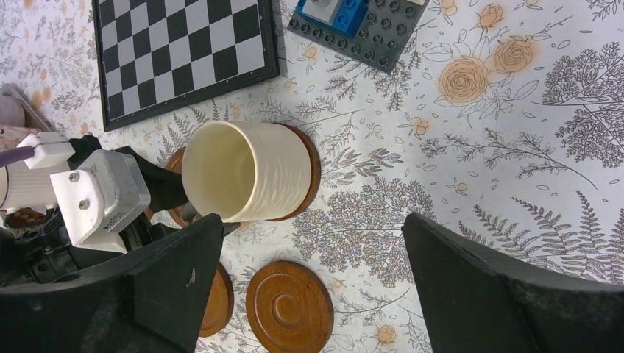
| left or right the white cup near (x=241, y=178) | left |
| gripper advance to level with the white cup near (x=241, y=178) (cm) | 14.9 |
